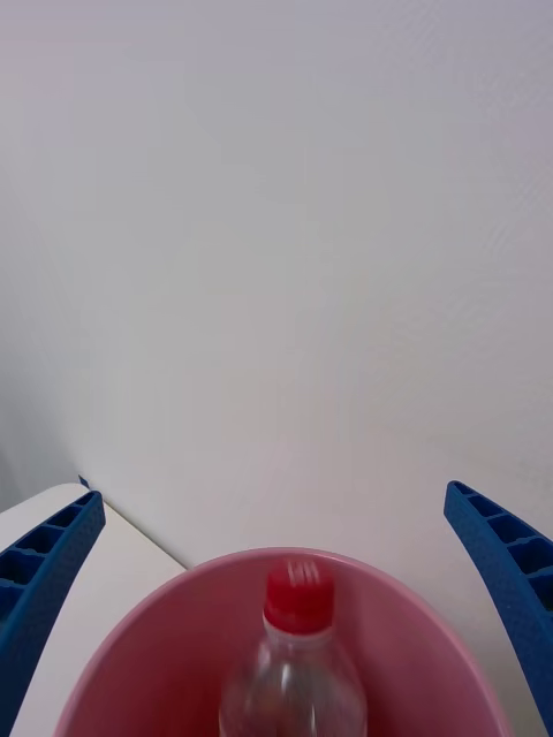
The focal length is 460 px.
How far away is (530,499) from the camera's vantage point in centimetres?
22.1

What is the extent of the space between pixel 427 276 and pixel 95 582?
1.566 ft

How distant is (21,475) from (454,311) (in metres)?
0.919

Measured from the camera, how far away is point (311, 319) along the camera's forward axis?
0.915 ft

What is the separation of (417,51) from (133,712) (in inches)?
12.56

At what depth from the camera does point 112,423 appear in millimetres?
526

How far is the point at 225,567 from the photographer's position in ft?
0.758

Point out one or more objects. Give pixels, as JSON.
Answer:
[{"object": "small clear bottle", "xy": [294, 673]}]

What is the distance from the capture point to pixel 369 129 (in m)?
0.217

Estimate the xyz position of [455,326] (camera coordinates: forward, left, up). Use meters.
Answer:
(0.220, -0.090, 0.022)

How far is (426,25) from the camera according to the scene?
187 millimetres

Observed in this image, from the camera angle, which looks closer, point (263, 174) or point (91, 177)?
point (263, 174)

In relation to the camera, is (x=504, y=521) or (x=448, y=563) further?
(x=448, y=563)

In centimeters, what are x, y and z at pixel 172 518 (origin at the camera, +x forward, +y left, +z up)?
(50.2, 11.1, -16.3)

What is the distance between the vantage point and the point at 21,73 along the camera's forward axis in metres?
0.411

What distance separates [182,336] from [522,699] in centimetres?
33.3

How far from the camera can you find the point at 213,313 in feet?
1.111

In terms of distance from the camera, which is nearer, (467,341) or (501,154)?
(501,154)
